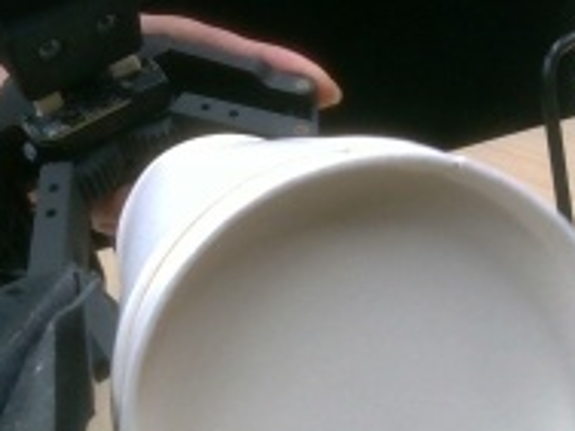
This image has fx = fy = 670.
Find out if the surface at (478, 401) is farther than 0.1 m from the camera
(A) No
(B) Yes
(A)
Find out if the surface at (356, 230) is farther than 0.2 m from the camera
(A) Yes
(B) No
(B)
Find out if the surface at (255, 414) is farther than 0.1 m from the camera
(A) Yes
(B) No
(B)
